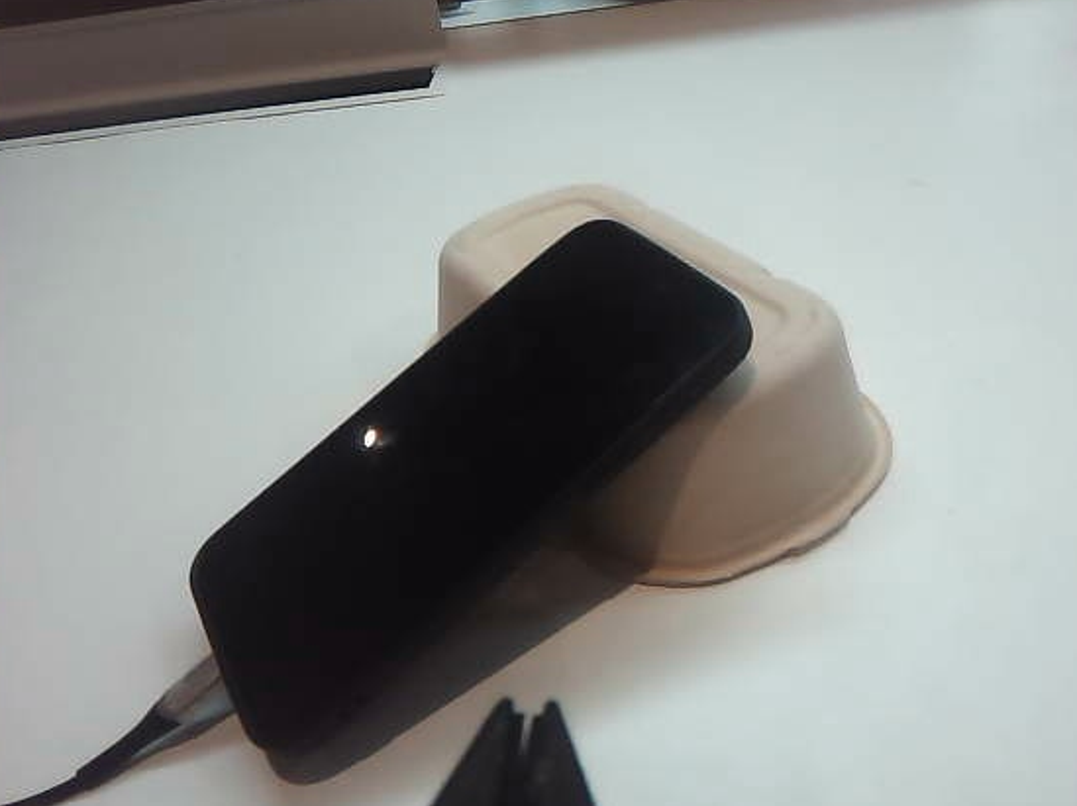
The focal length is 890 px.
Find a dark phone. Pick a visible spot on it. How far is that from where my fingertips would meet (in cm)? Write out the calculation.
Where the fingertips would meet: at (530, 738), depth: about 9.6 cm
Dark phone: at (356, 559), depth: about 23.5 cm
Ahead = object depth - fingertip depth = 23.5 - 9.6 = 13.9 cm
Right of the fingertips: about -5.9 cm
Down from the fingertips: about 0.7 cm
Straight-line distance = sqrt(ahead^2 + right^2 + down^2) = sqrt(13.9^2 + (-5.9)^2 + 0.7^2) = 15.1 cm
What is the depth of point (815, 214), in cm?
42.9
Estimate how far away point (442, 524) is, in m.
0.232
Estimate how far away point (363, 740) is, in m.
0.234
